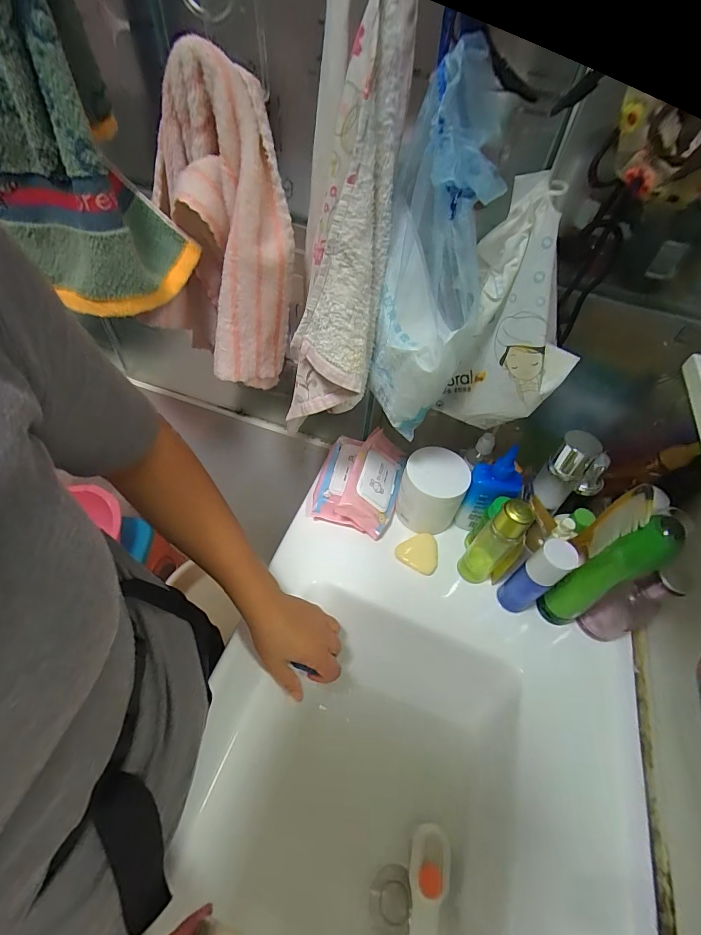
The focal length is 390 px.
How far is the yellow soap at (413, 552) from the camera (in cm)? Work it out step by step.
Opposite edges: (394, 554), (438, 554)
True size ≈ 6.3 cm
Apparent size = 438 - 394 = 44 px
Distance from the camera = focal length × true size / apparent size = 390 × 6.3 / 44 = 55.8 cm
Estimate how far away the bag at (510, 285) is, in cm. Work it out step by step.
Opposite edges: (547, 171), (481, 429)
True size ≈ 26.5 cm
Apparent size = √((547 - 481)² + (429 - 171)²) = 266 px
Distance from the camera = focal length × true size / apparent size = 390 × 26.5 / 266 = 38.9 cm
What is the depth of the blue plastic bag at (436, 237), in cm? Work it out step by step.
Opposite edges: (480, 33), (401, 434)
True size ≈ 39.2 cm
Apparent size = √((480 - 401)² + (434 - 33)²) = 409 px
Distance from the camera = focal length × true size / apparent size = 390 × 39.2 / 409 = 37.4 cm
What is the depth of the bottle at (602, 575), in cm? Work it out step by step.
Opposite edges: (543, 617), (683, 525)
True size ≈ 19.2 cm
Apparent size = √((683 - 543)² + (617 - 525)²) = 168 px
Distance from the camera = focal length × true size / apparent size = 390 × 19.2 / 168 = 44.6 cm
